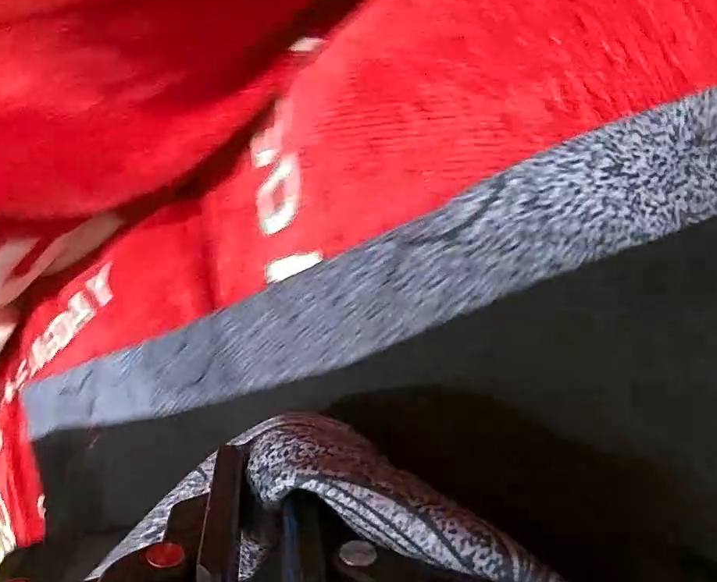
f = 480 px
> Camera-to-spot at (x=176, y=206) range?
24.7 centimeters
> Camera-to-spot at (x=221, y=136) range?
19.8 centimeters
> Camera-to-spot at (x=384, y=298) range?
14.9 centimeters
